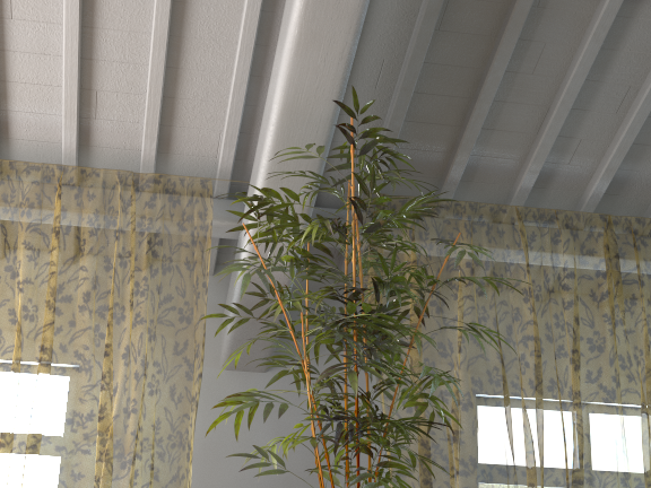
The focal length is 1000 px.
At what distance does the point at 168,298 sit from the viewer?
40.4ft

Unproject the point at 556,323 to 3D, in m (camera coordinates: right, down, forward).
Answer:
(2.45, 0.84, 10.96)

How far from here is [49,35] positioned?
4.82 m

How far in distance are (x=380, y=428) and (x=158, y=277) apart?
324 inches

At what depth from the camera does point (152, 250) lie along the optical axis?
1208 centimetres

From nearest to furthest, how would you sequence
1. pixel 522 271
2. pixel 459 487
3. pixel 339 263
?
1. pixel 339 263
2. pixel 459 487
3. pixel 522 271

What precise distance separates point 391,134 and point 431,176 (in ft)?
1.57

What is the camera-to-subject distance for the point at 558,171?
5785 mm

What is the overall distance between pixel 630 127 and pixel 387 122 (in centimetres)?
131

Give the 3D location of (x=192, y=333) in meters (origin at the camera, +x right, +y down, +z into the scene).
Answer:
(-1.60, 1.08, 12.10)

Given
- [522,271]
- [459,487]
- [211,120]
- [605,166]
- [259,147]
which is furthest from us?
[522,271]

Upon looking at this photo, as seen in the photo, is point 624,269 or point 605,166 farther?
point 624,269

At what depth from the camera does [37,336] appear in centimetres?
1222

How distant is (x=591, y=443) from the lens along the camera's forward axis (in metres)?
10.6

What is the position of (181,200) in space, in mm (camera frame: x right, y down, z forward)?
(-1789, -539, 12351)

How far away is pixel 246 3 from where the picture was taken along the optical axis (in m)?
4.68

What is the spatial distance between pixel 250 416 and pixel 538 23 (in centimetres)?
240

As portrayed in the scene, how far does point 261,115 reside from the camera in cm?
532

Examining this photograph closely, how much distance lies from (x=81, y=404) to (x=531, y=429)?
5.16 meters

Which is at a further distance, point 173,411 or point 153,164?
point 173,411

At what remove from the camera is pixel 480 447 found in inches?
388

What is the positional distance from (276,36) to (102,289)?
8178 mm

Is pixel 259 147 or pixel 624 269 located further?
pixel 624 269
